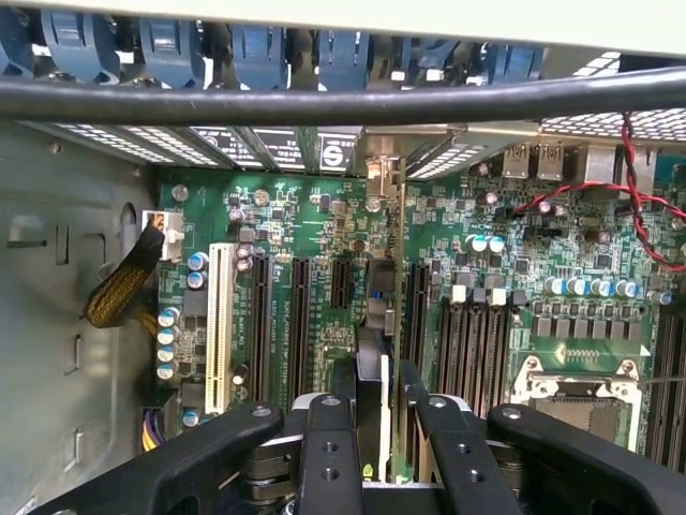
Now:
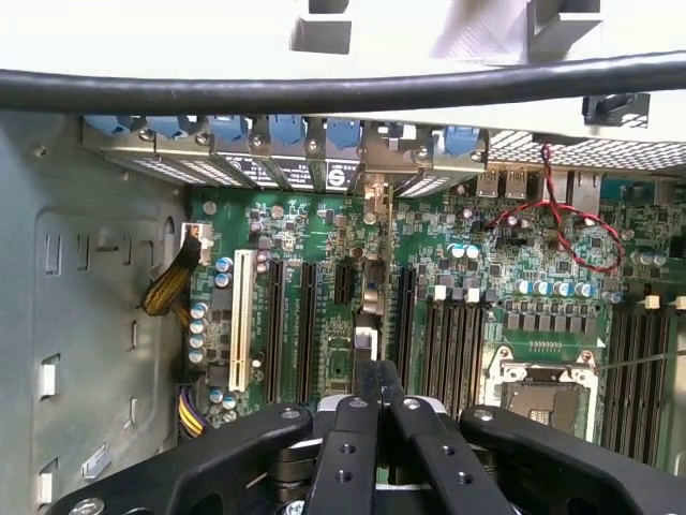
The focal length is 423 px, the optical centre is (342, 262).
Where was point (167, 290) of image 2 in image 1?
[116, 296]
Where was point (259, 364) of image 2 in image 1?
[242, 380]
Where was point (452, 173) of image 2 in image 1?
[492, 138]
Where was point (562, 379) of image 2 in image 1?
[599, 393]
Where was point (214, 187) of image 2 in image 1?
[185, 167]
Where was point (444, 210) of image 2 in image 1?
[462, 195]
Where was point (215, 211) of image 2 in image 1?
[187, 197]
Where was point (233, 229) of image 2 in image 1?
[208, 218]
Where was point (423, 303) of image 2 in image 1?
[437, 305]
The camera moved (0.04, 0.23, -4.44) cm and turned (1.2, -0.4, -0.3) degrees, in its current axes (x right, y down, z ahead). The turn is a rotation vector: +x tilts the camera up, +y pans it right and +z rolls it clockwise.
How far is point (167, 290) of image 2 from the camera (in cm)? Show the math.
Match in image 1: (116, 296)
Lens distortion: small
Corrected for the turn = (116, 296) rotated by (-1.2, 0.4, 0.3) degrees = (119, 304)
Disparity in x = 119 − 167 = -48 px
Pixels from centre = 119 − 342 = -223 px
Depth = (focal length × move right − pixels from centre × move ahead) ÷ disparity = (423 × 0.04 − (-223) × (-4.44)) ÷ (-48) = (16.92 − 990.12) ÷ (-48) = -973.2 ÷ (-48) = 20.3 cm
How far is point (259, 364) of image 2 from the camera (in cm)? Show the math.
Match in image 1: (242, 380)
Lens distortion: small
Corrected for the turn = (242, 380) rotated by (-1.2, 0.4, 0.3) degrees = (244, 389)
Disparity in y = 389 − 364 = 25 px
Pixels from centre = 389 − 262 = 127 px
Depth = (focal length × move down − pixels from centre × move ahead) ÷ disparity = (423 × 0.23 − 127 × (-4.44)) ÷ 25 = (97.29 − (-563.88)) ÷ 25 = 661.17 ÷ 25 = 26.4 cm
